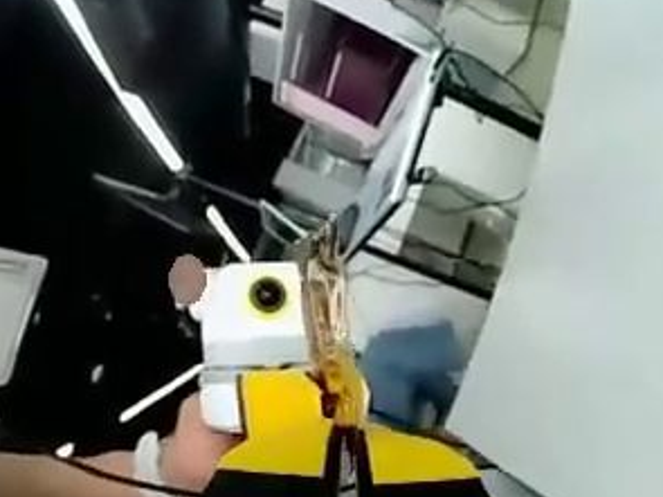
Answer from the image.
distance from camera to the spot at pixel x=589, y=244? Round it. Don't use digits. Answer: Thirty-one centimetres.
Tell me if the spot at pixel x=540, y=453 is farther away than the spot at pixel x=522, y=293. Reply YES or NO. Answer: NO.
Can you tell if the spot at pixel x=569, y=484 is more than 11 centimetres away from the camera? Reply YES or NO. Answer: YES.
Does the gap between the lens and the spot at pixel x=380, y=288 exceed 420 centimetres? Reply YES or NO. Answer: NO.
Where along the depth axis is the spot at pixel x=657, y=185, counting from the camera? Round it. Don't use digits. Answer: Twenty-four centimetres.
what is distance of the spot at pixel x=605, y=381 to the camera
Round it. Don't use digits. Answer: Twenty-three centimetres.
